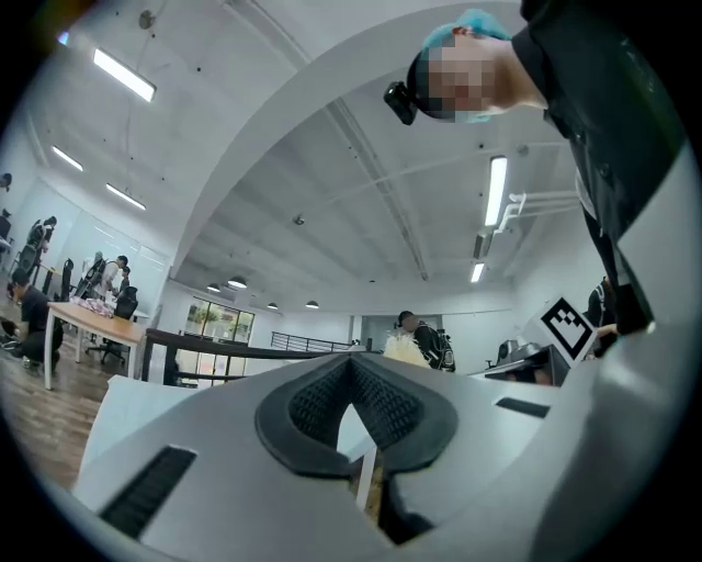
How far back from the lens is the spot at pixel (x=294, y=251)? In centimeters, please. 481.9 centimeters
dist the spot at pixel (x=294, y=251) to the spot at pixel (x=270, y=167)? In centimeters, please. 272.4 centimeters
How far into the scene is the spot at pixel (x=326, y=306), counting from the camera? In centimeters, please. 668.4 centimeters
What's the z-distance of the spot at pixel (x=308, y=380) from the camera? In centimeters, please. 7.2 centimeters
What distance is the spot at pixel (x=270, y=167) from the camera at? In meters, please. 2.350 meters
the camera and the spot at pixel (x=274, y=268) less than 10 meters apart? Yep
